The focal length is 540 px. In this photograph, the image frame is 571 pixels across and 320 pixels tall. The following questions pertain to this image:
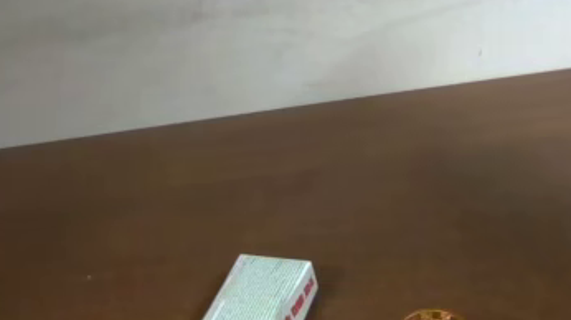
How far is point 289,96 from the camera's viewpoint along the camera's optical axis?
2.063 ft

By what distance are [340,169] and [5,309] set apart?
0.941ft

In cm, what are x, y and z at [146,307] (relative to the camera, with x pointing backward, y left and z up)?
(-37.3, 9.5, -10.1)

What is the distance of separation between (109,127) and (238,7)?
0.725 feet

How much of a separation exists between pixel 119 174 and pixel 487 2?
1.400 ft

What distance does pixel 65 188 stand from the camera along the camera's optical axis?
0.56m

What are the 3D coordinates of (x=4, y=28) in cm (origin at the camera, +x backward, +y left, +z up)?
(-62.1, 31.2, 14.6)

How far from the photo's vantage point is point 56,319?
382 mm

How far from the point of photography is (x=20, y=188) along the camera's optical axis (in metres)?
0.58

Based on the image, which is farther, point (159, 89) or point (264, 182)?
point (159, 89)

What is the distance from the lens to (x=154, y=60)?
24.52 inches

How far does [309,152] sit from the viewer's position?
52.4 cm

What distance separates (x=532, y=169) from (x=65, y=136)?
53.8 cm

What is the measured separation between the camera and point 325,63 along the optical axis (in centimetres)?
60.7

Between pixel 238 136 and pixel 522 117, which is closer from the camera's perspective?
pixel 522 117

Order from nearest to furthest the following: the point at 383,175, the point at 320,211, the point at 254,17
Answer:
the point at 320,211 → the point at 383,175 → the point at 254,17

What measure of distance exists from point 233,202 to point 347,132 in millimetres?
147

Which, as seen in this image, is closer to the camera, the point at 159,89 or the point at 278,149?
the point at 278,149

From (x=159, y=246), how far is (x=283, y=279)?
0.15 meters

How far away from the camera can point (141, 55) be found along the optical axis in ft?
2.04

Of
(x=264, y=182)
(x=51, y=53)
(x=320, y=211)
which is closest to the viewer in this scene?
(x=320, y=211)

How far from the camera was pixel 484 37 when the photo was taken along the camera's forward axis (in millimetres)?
577

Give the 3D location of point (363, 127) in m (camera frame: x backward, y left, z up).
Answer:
(-0.548, -0.081, 0.033)
